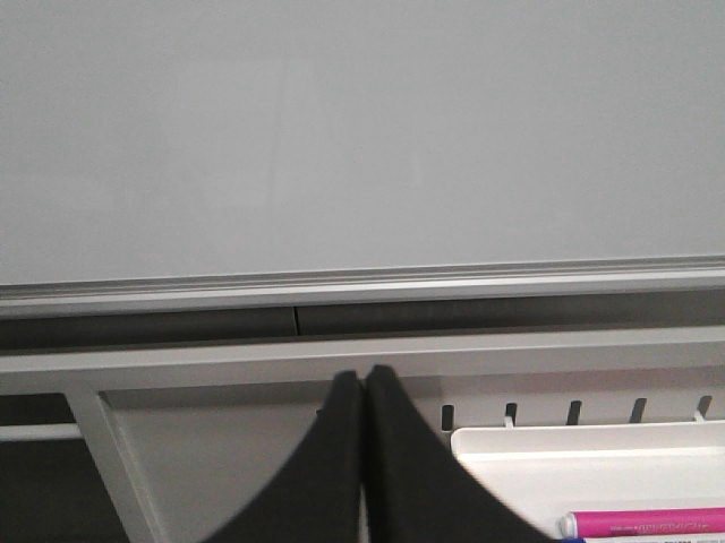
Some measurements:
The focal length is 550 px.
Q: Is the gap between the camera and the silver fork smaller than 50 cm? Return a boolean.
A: I can't spot any silver fork.
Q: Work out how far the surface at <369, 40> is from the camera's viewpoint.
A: 24.9 cm
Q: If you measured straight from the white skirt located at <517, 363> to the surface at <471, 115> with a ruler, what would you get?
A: I'd need a view that shows the white skirt, and this one doesn't.
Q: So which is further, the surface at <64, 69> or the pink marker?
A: the pink marker
